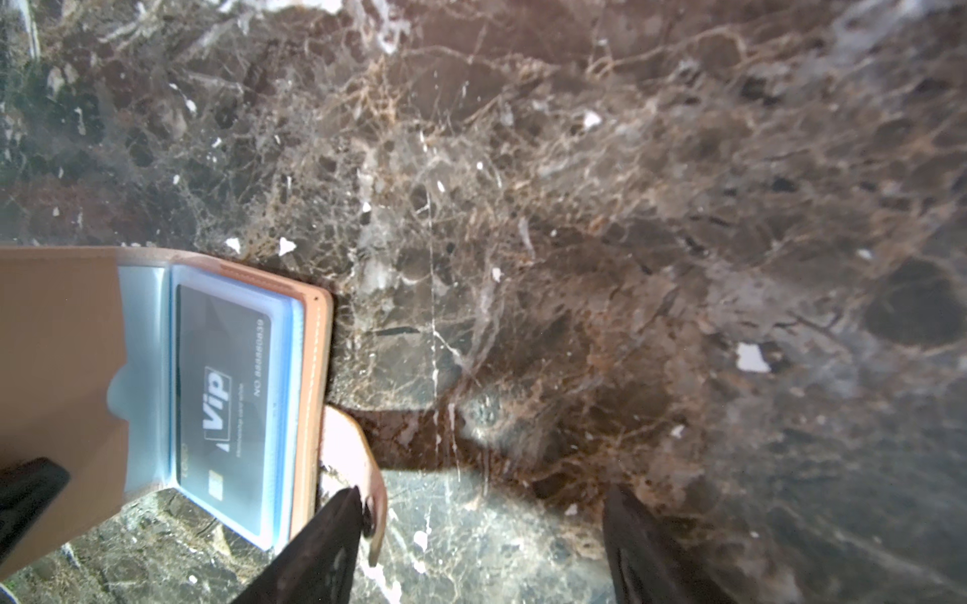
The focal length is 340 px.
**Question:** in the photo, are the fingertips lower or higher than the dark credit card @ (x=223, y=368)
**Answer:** lower

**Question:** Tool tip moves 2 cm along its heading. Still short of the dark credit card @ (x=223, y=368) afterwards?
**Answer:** yes

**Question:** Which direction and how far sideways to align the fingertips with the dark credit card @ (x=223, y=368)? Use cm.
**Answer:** left: 9.8 cm

